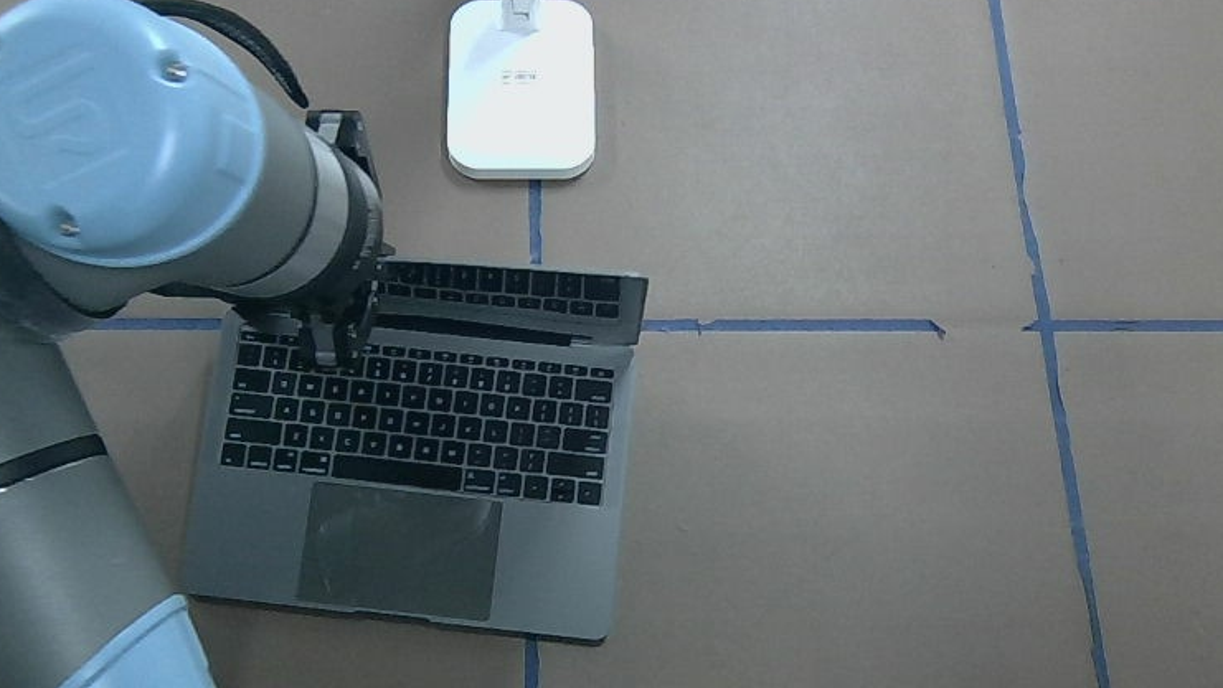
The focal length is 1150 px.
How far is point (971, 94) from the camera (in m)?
0.98
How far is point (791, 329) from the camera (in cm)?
89.9
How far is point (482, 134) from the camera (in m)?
0.93
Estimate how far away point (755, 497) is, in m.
0.85
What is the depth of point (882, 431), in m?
0.87
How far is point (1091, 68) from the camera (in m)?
0.98
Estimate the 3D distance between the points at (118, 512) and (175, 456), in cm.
48.4
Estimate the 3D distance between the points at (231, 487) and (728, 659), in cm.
37.4
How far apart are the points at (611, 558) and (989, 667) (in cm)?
27.3
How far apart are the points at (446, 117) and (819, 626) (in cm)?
50.0
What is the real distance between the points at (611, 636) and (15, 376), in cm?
51.0
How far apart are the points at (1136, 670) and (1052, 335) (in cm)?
26.1
